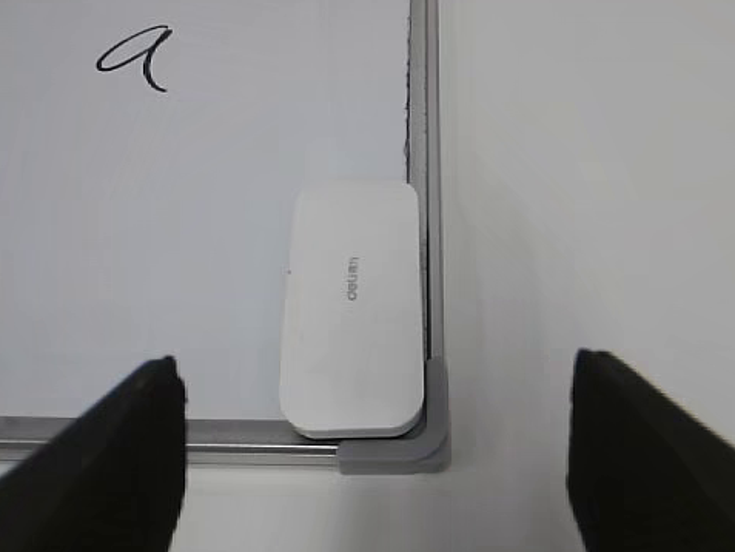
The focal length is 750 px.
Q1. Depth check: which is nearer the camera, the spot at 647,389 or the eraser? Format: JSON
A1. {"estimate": "spot at 647,389"}

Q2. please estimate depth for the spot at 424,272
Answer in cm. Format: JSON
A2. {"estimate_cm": 37.6}

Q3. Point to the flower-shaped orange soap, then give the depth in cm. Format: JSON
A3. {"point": null, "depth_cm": null}

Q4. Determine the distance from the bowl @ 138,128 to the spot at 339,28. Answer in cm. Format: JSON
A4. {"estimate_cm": null}

